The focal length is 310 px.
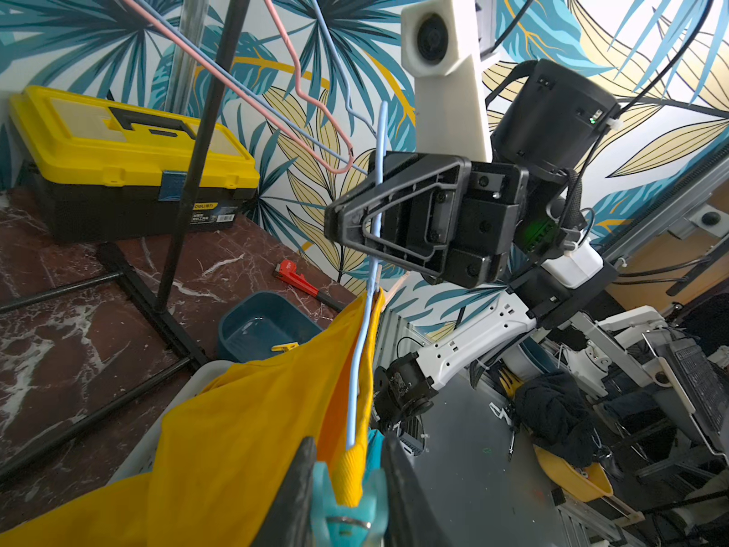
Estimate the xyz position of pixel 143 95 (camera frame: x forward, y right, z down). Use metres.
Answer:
(0.668, -0.504, -0.379)

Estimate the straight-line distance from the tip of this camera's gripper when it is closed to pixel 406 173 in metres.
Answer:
0.129

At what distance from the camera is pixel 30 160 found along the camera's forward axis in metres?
0.400

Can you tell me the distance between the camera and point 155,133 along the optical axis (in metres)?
0.518

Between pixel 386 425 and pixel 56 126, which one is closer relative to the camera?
pixel 56 126

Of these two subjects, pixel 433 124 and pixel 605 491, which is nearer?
pixel 433 124

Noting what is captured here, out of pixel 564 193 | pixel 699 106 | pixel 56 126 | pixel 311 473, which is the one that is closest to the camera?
pixel 311 473

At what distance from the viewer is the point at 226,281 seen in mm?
626

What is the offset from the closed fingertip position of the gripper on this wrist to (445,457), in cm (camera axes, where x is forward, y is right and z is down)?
(54.1, 16.9, 30.1)

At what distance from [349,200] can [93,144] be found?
48.2cm

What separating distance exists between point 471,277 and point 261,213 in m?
0.765

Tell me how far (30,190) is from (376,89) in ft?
2.204

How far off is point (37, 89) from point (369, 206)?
602 mm

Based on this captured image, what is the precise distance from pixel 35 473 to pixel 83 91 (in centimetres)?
59.5

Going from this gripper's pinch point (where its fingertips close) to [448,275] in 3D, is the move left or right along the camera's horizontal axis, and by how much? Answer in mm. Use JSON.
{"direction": "right", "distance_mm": 57}

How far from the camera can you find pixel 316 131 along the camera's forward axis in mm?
714

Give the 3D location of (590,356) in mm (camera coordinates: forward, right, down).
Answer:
(1254, 884, 306)

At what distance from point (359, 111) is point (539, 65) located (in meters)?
0.517

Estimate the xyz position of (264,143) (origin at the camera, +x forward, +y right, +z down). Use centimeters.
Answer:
(75.4, -25.3, -30.6)

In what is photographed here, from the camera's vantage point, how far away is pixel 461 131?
0.188m

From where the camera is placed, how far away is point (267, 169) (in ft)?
2.568

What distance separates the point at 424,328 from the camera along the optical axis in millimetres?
903

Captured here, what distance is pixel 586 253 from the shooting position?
1.416 feet

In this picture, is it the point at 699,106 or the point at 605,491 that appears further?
the point at 605,491

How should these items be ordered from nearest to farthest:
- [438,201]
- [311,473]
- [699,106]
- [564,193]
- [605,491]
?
[311,473]
[438,201]
[564,193]
[699,106]
[605,491]

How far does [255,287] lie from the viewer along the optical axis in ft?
2.175

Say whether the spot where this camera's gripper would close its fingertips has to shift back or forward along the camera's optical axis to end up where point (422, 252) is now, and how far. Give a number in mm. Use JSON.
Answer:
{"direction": "forward", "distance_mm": 91}
